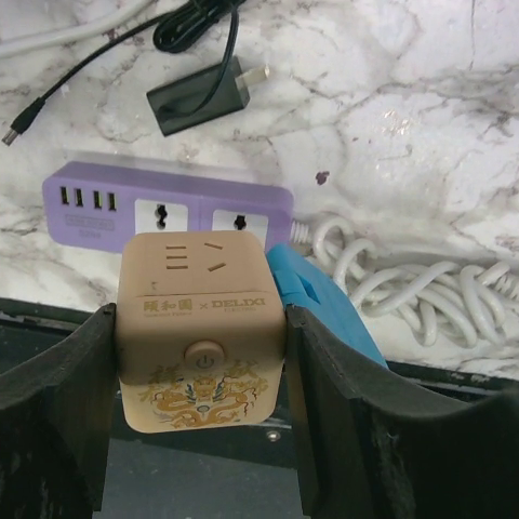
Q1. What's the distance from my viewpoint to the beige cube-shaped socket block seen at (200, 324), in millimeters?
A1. Somewhere near 131 millimeters.

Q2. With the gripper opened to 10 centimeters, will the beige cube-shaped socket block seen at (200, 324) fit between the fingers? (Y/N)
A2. Y

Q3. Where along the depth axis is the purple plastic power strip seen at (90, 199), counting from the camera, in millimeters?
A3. About 266 millimeters from the camera.

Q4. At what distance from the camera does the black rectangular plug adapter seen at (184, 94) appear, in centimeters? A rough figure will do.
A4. Roughly 22 centimeters from the viewpoint.

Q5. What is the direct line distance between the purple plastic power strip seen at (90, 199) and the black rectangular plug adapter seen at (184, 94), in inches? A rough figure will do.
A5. That's roughly 4 inches.

